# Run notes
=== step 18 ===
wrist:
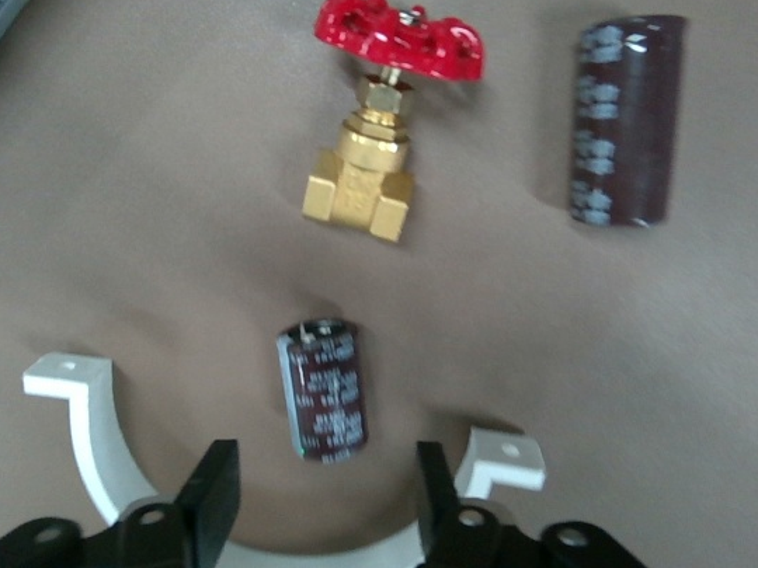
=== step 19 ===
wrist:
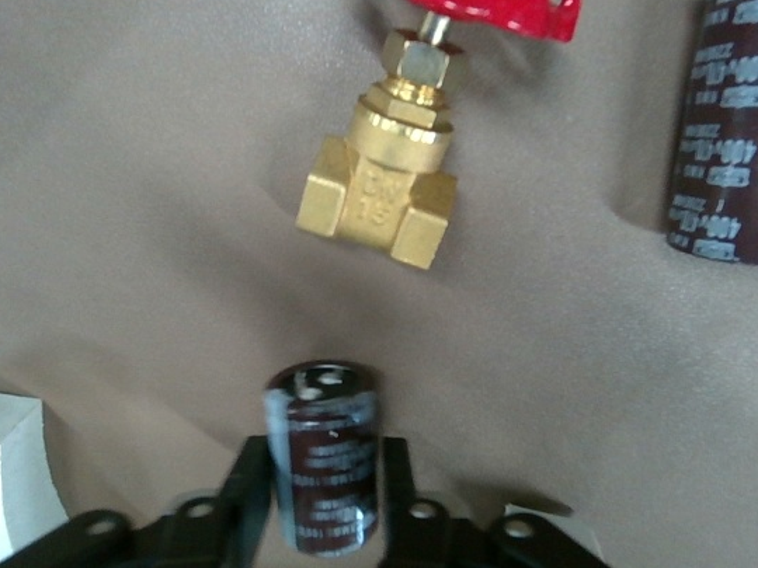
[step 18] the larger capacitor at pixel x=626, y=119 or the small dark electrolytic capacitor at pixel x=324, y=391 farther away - the small dark electrolytic capacitor
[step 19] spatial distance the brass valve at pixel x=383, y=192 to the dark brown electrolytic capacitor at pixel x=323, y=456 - 68 mm
